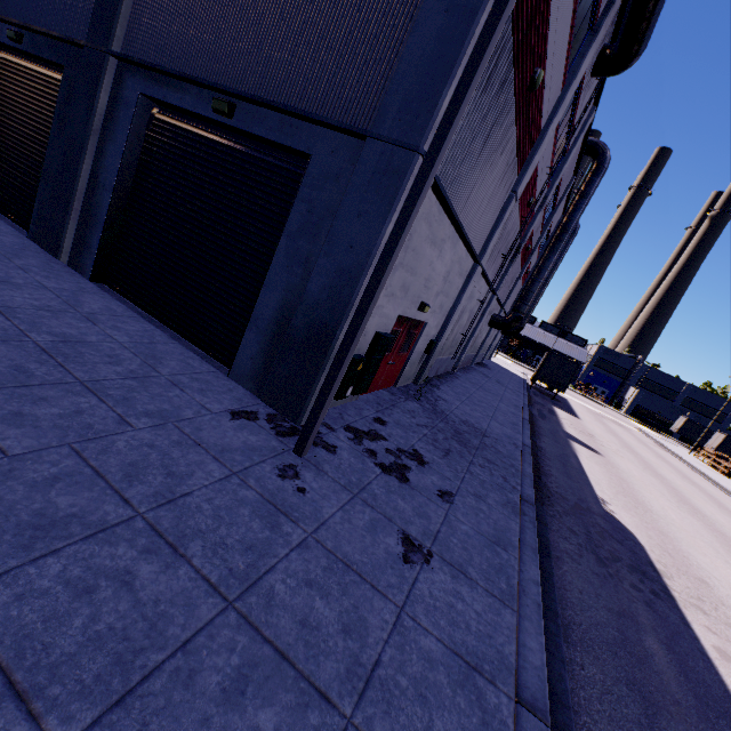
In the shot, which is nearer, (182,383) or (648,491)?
(182,383)

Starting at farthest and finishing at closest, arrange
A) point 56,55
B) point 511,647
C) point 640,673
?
1. point 56,55
2. point 640,673
3. point 511,647

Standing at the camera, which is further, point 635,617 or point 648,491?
point 648,491

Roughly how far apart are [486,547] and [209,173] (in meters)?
8.95

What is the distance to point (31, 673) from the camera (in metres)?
2.19

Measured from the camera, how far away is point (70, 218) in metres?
9.03

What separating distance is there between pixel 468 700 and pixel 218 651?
2.22m

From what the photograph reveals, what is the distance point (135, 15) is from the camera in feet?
26.4

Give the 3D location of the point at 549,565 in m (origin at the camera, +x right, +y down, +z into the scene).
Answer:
(3.19, 3.47, 6.33)

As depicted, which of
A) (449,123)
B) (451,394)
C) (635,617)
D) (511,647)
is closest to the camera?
(511,647)

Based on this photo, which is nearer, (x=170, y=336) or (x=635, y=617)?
(x=635, y=617)

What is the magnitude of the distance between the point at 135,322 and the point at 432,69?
7174 mm

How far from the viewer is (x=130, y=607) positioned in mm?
2744

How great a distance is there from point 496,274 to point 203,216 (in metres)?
13.0

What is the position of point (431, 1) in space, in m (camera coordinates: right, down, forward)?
(0.96, -5.31, 5.34)

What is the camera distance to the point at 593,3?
1034cm

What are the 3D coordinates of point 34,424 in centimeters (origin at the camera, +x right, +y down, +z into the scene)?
(-359, 64, 397)

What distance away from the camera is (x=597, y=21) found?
439 inches

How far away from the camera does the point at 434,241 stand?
27.9 feet

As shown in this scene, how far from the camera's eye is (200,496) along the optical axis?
4.05 metres

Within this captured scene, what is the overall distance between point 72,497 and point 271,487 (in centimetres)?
204

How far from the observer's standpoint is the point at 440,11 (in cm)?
529

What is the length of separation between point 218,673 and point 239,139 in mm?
8657
